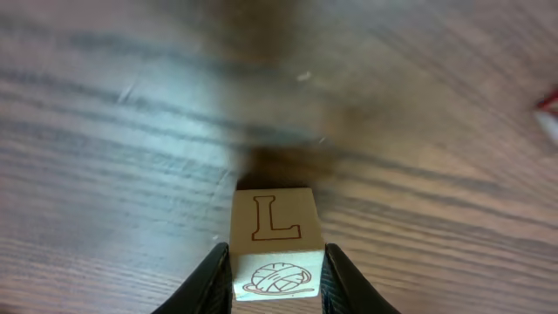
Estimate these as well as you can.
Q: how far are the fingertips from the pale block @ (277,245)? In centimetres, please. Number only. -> 0.8
